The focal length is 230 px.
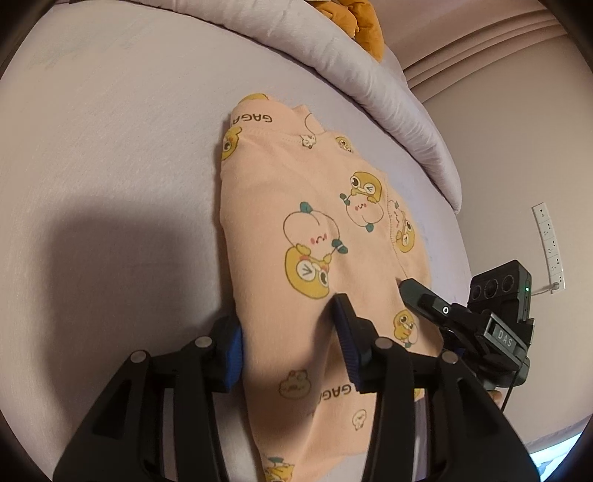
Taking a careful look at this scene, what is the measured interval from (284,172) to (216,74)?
115 millimetres

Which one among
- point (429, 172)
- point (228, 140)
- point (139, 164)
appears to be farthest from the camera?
point (429, 172)

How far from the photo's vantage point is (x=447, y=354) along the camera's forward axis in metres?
0.062

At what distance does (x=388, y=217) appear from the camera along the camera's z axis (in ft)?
0.597

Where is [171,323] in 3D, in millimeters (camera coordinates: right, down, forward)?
(-51, 33, 77)

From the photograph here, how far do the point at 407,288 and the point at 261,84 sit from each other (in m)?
0.211

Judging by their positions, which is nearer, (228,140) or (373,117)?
(228,140)

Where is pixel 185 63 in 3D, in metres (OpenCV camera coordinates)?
(-0.089, -0.140, 0.122)

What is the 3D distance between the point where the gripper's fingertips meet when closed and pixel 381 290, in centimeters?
5.7

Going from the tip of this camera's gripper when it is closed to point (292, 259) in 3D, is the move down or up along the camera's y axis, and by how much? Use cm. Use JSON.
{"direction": "up", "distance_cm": 2.7}

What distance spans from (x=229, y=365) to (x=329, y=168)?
139 millimetres

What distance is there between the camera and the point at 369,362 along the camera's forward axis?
0.230 feet

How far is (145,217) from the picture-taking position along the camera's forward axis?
8.2cm

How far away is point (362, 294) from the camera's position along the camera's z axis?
0.131 m

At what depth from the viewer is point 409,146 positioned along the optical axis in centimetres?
40.0

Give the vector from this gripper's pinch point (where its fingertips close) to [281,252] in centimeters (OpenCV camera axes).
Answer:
(-0.7, -3.0, -3.1)

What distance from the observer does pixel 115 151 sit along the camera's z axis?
7.8 centimetres

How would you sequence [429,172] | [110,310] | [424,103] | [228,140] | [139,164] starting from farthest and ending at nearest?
[424,103] > [429,172] > [228,140] > [139,164] > [110,310]

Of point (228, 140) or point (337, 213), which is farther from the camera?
point (337, 213)

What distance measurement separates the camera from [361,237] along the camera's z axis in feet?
0.496

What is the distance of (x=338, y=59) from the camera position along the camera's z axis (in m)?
0.228

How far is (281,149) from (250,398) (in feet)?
0.445

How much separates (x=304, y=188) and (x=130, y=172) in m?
0.094

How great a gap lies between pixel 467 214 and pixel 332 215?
1127 mm

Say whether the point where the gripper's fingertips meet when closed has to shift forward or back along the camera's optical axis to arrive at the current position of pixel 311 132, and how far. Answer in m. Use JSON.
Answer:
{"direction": "forward", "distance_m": 0.038}

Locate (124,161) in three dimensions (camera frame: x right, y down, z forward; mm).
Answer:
(-83, -38, 80)

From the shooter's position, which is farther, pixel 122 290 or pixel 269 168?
pixel 269 168
